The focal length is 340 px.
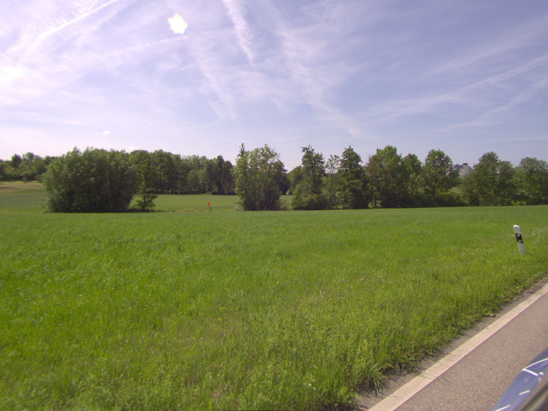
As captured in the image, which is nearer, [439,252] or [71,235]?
[439,252]

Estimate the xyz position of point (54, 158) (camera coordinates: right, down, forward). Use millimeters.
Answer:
(-35099, -7337, 53026)

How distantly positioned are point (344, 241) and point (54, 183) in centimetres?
5629

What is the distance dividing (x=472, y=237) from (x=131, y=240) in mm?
13262

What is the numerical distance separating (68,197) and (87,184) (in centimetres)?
430

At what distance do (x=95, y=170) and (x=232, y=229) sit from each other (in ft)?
165

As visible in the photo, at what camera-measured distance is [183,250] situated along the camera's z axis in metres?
9.61

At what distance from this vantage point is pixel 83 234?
13933 mm

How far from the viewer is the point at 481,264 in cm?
767

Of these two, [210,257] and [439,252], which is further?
[439,252]

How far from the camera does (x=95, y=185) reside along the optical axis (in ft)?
178

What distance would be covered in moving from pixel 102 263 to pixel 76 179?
179 ft

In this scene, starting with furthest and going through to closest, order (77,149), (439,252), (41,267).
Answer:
(77,149)
(439,252)
(41,267)

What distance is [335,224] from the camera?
19.3m

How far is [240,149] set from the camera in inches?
2829

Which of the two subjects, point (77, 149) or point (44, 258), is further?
point (77, 149)

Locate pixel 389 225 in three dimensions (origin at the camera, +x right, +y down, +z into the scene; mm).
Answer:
(6729, 1097, 20155)

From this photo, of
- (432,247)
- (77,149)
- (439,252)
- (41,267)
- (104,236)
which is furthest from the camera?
(77,149)

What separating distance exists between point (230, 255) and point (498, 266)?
602cm

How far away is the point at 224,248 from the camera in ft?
32.1

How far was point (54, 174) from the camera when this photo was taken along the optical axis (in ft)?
173

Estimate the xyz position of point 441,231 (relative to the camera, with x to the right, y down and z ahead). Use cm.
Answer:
(801, 118, 1666)

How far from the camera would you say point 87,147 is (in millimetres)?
55049
